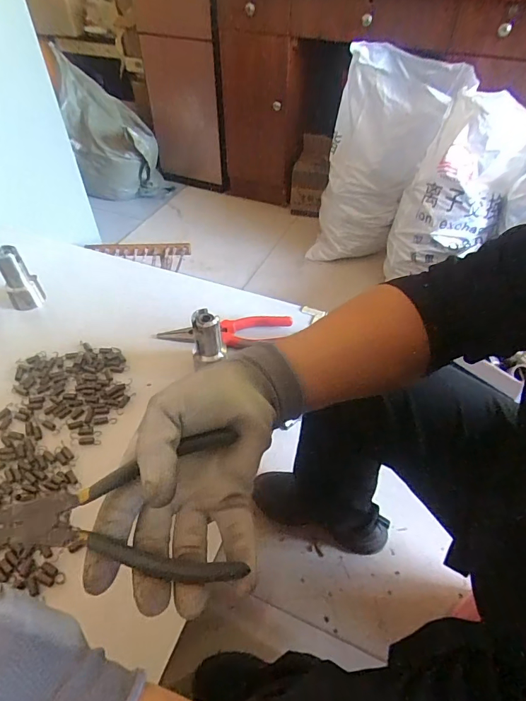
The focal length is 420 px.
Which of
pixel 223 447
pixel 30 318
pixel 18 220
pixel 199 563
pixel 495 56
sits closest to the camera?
pixel 199 563

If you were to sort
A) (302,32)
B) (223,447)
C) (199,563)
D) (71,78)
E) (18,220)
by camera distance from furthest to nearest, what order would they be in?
(71,78)
(18,220)
(302,32)
(223,447)
(199,563)

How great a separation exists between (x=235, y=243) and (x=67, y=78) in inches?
40.87

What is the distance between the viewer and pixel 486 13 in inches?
34.64

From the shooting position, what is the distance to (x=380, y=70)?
98.0cm

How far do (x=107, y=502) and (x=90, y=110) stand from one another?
1935mm

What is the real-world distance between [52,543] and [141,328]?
0.452m

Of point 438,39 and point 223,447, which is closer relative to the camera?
point 223,447

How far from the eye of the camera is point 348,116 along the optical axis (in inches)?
42.98

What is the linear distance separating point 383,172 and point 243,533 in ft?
3.799

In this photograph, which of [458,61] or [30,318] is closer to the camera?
[30,318]

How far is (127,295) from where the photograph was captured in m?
0.694

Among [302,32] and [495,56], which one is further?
[302,32]

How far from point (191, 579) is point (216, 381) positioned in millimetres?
116

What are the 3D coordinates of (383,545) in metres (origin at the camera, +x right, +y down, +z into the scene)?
(0.231, 0.374, 0.808)

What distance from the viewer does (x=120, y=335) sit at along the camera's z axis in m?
0.642

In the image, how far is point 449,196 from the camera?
0.991m

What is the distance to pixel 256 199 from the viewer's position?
6.203 feet

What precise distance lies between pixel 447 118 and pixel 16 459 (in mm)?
1034

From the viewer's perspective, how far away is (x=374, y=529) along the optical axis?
2.563 ft

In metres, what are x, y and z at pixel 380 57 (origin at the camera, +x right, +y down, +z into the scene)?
(0.273, -0.681, 0.978)

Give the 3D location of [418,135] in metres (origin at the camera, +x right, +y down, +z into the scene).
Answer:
(0.395, -0.549, 1.073)

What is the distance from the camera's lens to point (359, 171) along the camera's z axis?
3.910 ft
